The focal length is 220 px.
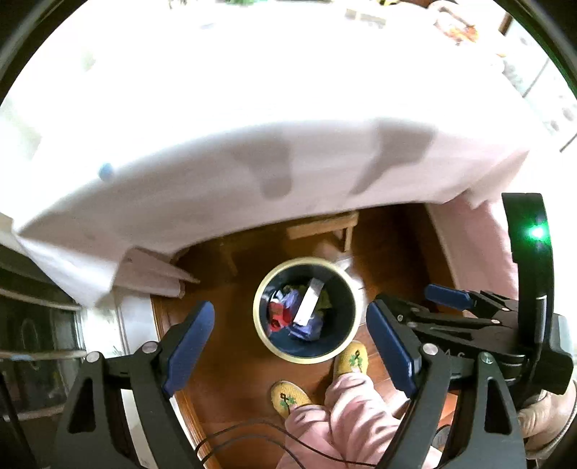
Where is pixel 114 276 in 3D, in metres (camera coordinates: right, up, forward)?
(-0.235, -0.044, 0.231)

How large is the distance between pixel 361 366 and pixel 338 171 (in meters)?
0.651

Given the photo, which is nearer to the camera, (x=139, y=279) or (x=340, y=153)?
(x=340, y=153)

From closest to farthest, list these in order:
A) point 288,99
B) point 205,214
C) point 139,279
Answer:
point 288,99 < point 205,214 < point 139,279

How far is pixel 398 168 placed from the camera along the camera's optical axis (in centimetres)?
17.5

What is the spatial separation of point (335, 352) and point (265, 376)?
332mm

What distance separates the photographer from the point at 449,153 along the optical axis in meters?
0.159

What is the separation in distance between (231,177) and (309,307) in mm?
515

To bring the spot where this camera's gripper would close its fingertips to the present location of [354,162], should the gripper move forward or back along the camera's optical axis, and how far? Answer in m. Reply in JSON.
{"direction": "forward", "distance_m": 0.026}

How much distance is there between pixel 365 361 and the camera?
61.3 cm

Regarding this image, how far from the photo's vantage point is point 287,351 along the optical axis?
1.725 ft

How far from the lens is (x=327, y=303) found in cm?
65.2

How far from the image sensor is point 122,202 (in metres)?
0.125

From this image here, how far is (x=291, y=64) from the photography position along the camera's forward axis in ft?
0.419

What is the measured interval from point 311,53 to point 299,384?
802 mm

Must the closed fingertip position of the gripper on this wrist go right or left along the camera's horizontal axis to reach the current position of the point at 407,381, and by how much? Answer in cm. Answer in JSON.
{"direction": "right", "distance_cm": 4.3}

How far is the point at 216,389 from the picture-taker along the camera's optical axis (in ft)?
2.015

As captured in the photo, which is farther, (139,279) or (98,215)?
(139,279)

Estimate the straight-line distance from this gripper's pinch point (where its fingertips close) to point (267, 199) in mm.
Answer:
91

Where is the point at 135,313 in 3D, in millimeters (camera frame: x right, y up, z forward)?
(-432, -197, 502)

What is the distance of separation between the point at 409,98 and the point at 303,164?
0.333ft

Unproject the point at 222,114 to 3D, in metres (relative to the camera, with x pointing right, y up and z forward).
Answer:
(-0.037, 0.074, 0.108)

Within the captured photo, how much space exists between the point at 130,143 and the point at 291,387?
73.1 cm

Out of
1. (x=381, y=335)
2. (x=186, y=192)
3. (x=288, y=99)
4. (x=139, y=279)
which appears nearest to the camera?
(x=381, y=335)

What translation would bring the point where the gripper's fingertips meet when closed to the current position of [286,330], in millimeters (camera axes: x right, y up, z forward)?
(-4, -237, 534)

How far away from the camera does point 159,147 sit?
10.2 cm
